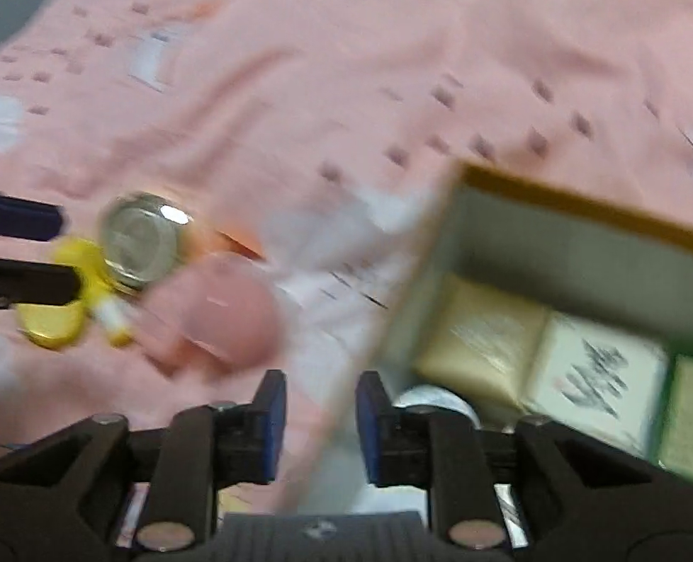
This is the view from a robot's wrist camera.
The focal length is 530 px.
[request] How far does the spot at (x=244, y=325) lie from the point of view of this shot in inches? Reply in plain English.
[reply] The spot at (x=244, y=325) sits about 12 inches away.
[request] I need the actual distance from the spot at (x=516, y=13) to the spot at (x=218, y=134), not the on-screen one. [inches] Reply in plain English.
[reply] Roughly 11 inches.
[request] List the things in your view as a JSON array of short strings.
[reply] ["pink patterned cloth", "open box", "gold-coloured package", "white package with dark markings", "round shiny object", "yellow objects", "pink rounded object", "gripper jaws"]
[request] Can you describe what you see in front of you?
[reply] My dark gripper is over a pink patterned cloth, with an open box of small packages on the right and a cluster of small yellow, pink and shiny round items on the left.
[request] How far is the box at (x=651, y=220) from the spot at (x=353, y=272) in inches? Reply in plain English.
[reply] Roughly 8 inches.
[request] Need depth of the box at (x=651, y=220) from the camera. [inches] Reply in plain English.
[reply] It's roughly 8 inches from the lens.
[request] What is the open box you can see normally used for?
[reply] It is normally used for holding and storing things.
